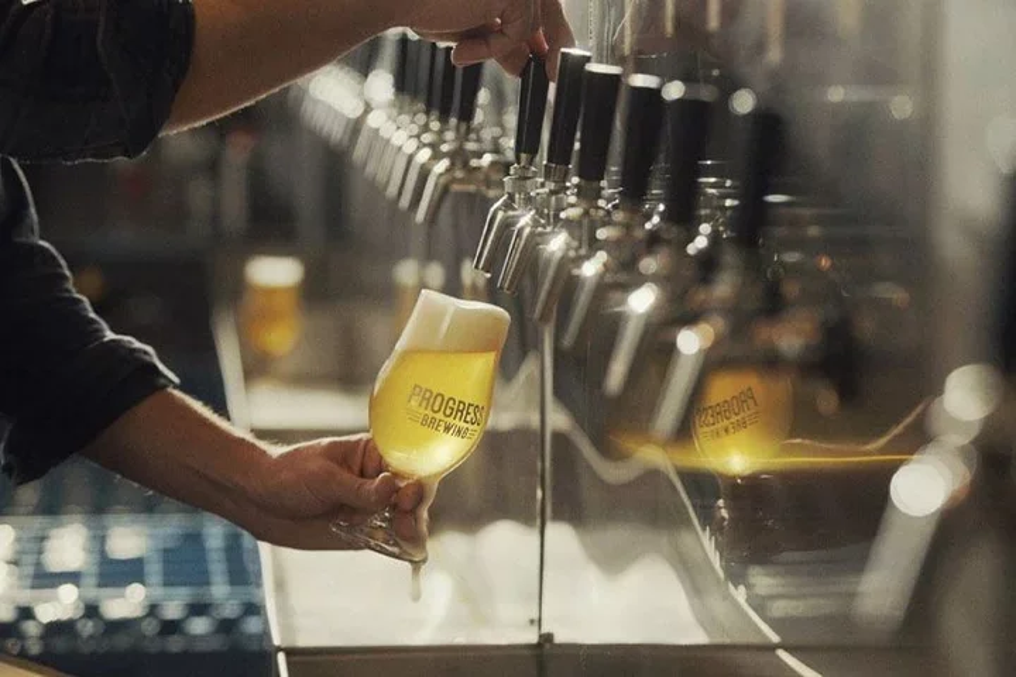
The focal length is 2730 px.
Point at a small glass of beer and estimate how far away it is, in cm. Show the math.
Position in the image: (431, 402)
Edges: (380, 552), (467, 301)
Size in pixels = √((467 − 380)² + (552 − 301)²) = 266 px
Physical size ≈ 16.0 cm
Depth = focal length × physical size / size in pixels = 2730 × 16.0 / 266 = 164.2 cm
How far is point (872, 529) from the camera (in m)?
1.422
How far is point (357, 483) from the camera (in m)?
1.822
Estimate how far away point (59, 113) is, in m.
1.630
